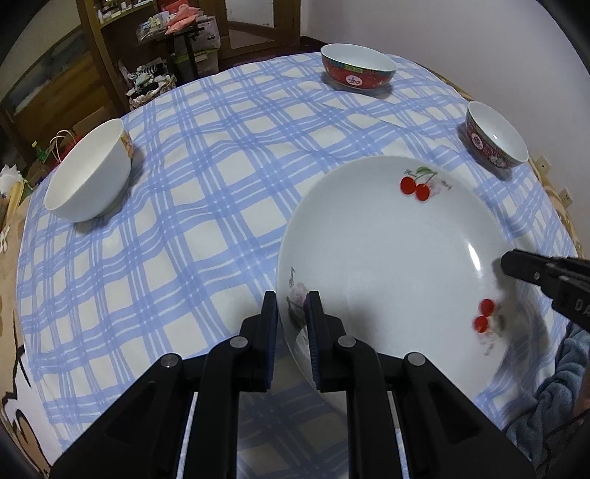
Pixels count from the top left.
Measured from the camera, the spot at pixel (157, 180) is 19.8 centimetres away.
Measured from the camera, the spot at pixel (357, 193) is 15.5 centimetres away.
Measured from the camera, the spot at pixel (478, 209) is 14.2 centimetres away.
